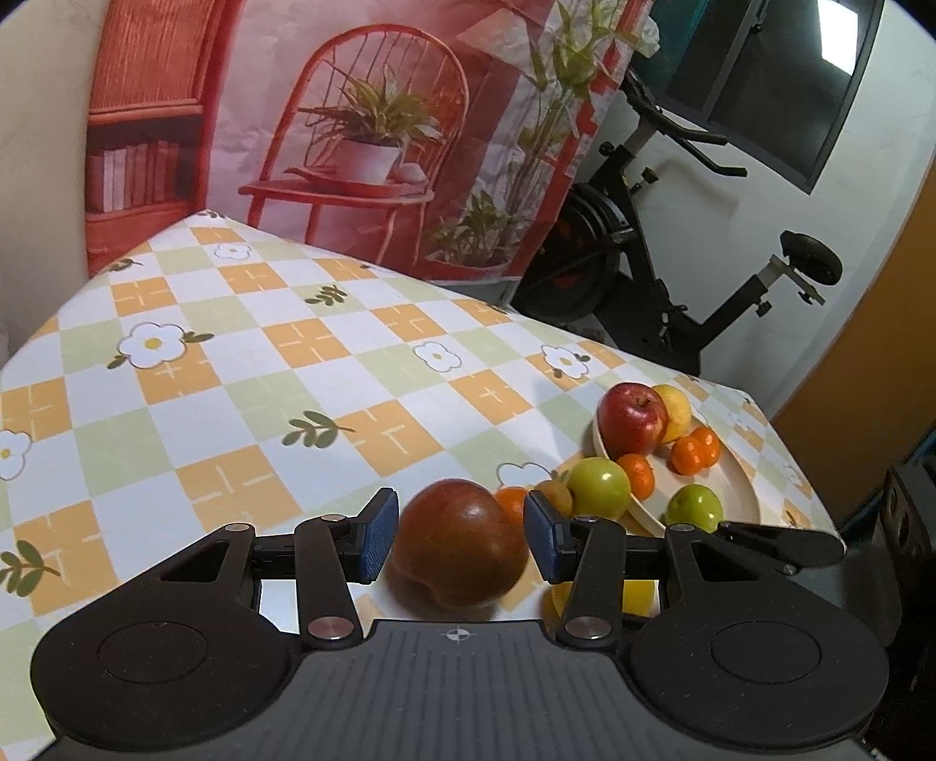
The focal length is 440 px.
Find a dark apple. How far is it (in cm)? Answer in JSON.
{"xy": [460, 545], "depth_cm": 18.0}
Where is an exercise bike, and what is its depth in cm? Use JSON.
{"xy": [573, 278], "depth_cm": 137.3}
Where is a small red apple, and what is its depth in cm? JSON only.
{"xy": [632, 410], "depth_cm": 31.8}
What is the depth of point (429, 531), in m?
0.18
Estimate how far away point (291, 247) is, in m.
0.44
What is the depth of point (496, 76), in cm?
76.8
